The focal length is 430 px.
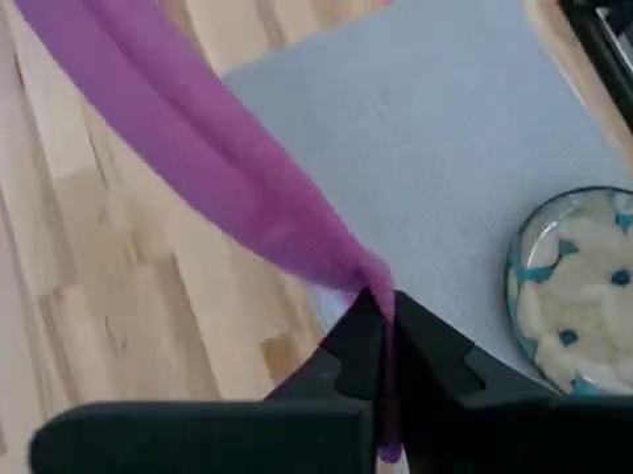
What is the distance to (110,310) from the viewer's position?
1.298 ft

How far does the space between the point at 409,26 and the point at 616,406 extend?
1.665 feet

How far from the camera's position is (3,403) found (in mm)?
378

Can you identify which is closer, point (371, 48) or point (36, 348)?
point (36, 348)

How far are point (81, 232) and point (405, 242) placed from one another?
305 millimetres

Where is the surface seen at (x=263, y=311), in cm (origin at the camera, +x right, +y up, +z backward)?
(-4.8, -6.8, -39.7)

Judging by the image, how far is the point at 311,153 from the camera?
433 mm

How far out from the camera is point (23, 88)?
445 millimetres

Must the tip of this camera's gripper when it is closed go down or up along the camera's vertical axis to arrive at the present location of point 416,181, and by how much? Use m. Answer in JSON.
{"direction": "up", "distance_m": 0.075}

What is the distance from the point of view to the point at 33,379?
38.2 centimetres

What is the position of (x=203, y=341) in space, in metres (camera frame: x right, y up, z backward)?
(-0.100, -0.094, -0.390)

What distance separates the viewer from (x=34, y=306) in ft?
1.300

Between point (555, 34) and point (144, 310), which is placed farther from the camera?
point (555, 34)

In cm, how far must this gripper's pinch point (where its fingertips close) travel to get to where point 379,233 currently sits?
31.0

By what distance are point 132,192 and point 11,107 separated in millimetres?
153

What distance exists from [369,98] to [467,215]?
0.521ft

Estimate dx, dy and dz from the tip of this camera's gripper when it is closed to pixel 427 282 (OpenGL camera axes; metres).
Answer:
(0.089, -0.025, -0.296)

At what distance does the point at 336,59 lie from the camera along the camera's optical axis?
0.458 meters

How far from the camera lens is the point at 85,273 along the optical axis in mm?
403

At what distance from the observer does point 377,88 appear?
451mm

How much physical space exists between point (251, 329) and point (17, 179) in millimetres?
266

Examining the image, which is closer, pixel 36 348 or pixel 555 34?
pixel 36 348

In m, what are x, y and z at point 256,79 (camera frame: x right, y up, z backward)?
(-0.062, 0.164, -0.451)

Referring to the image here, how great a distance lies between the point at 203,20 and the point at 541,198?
0.403 meters

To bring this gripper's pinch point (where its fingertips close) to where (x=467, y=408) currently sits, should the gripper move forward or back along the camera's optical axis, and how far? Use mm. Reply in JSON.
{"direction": "back", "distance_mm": 54}
